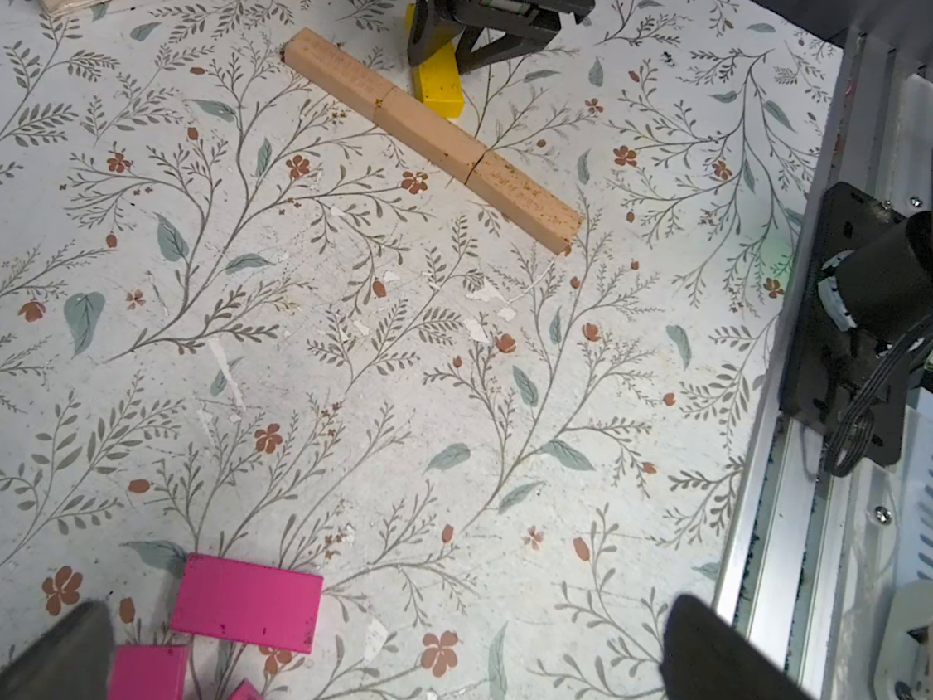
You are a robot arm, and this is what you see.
fingertip move to the yellow block at (436,75):
right 0.04 meters; up 0.05 meters; forward 0.35 meters
